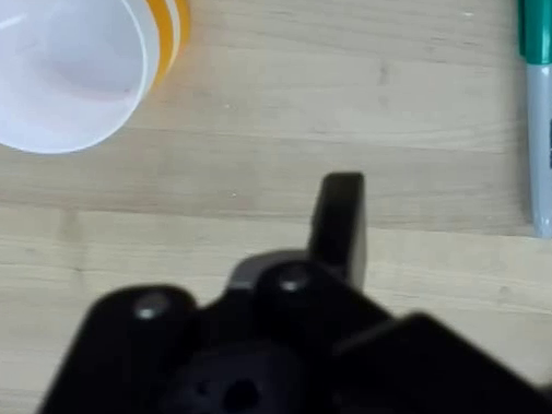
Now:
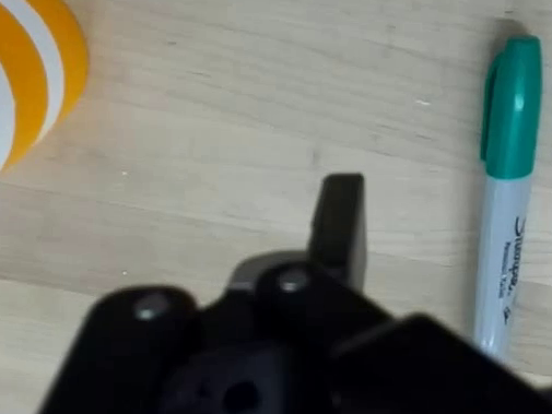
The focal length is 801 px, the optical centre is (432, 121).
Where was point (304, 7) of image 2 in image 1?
out of view
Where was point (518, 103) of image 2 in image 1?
[546, 4]
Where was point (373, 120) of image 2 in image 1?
[427, 35]
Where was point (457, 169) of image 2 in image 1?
[501, 68]
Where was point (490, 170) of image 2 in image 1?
[530, 62]
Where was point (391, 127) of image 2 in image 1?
[443, 38]
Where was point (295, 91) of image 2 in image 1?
[361, 17]
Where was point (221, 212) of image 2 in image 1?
[309, 130]
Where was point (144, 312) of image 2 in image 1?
on the gripper
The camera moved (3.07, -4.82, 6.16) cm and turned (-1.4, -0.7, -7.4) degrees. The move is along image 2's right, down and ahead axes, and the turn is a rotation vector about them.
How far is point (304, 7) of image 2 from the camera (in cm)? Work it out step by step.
Match in image 1: out of view, so can't triangulate
Depth ≈ 29.2 cm
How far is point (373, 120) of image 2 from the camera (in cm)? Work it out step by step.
Match in image 1: (427, 35)
Lens distortion: small
Without the rotation = (427, 35) rotated by (1.4, 0.7, 7.4) degrees = (449, 16)
Shift in y = 16 - 120 = -104 px
Pixels from centre = 16 - 121 = -105 px
Depth = (focal length * move down - pixels from centre * move ahead) / shift = (801 * (-4.82) - (-105) * 6.16) / (-104) = (-3860.82 - (-646.8)) / (-104) = -3214.02 / (-104) = 30.9 cm
